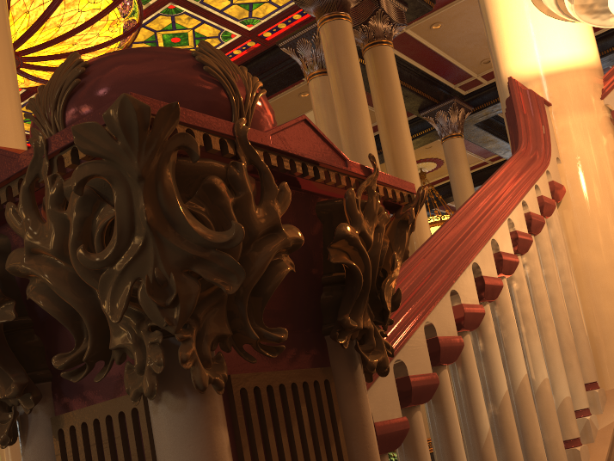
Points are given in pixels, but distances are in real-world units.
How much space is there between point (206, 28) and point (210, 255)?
924cm

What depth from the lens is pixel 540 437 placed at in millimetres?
1639

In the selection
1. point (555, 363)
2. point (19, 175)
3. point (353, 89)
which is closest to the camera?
point (19, 175)

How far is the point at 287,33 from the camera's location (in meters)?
9.87

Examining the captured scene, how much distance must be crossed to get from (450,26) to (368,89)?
1.45m

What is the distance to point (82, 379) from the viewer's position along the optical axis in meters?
0.83

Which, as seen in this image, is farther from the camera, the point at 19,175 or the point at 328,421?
the point at 328,421

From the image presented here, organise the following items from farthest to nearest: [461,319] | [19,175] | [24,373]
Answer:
[461,319] → [24,373] → [19,175]

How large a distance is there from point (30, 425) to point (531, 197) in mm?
1493

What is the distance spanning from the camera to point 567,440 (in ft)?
5.98

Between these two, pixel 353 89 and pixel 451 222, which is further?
pixel 353 89

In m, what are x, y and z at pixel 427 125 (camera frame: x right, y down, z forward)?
(2.07, -1.80, 13.08)

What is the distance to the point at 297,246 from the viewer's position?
0.80 meters

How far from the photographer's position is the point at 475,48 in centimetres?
1111

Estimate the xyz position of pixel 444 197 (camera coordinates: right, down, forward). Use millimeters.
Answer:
(3120, -760, 17059)

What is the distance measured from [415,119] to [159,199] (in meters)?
12.7

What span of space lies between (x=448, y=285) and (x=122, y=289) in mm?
857

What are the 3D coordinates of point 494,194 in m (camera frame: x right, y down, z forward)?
(0.47, -0.09, 1.88)

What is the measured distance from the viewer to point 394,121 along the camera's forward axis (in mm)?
8525

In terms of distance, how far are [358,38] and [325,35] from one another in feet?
2.91

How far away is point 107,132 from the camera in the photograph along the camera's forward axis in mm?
669

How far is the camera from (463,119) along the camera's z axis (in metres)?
12.1

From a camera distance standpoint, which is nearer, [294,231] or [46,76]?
[294,231]
